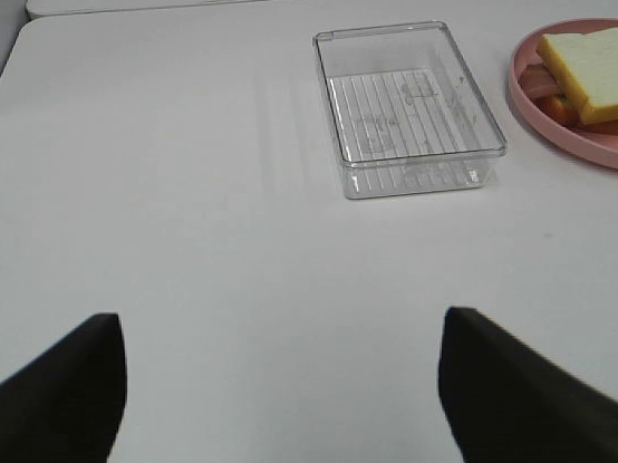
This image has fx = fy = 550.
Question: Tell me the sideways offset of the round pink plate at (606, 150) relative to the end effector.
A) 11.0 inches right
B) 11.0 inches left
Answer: A

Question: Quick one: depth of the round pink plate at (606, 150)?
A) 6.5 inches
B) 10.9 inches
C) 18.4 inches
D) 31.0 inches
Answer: C

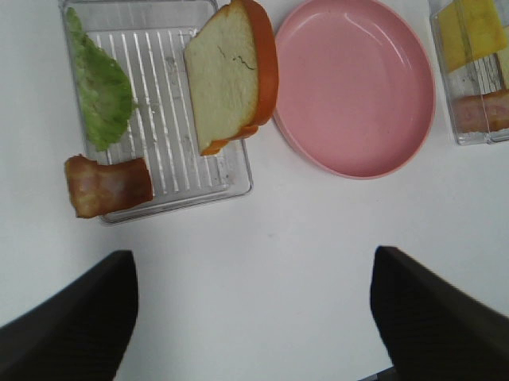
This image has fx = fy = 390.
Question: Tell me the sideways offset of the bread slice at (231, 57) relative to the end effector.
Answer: 0.5 inches left

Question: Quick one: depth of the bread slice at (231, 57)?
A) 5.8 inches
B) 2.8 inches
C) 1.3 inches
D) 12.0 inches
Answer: D

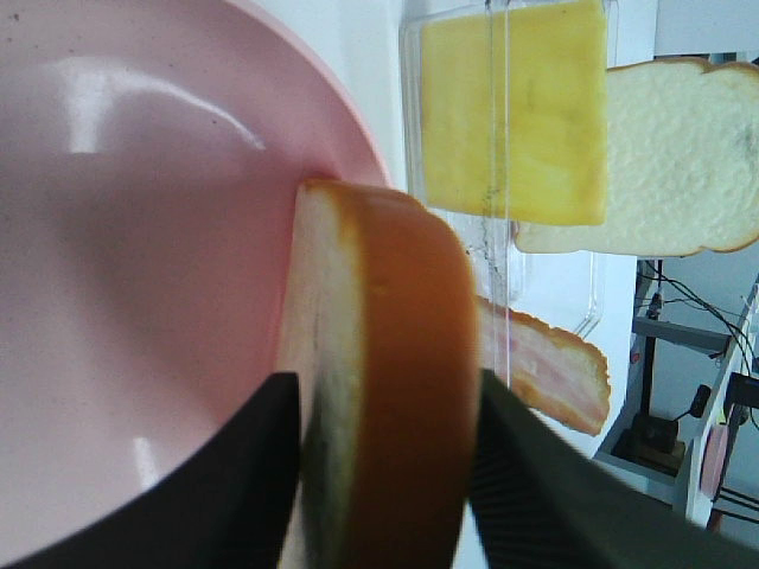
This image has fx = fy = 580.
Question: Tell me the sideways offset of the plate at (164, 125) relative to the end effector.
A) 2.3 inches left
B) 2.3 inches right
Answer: A

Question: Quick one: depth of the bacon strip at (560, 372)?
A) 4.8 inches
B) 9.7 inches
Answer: B

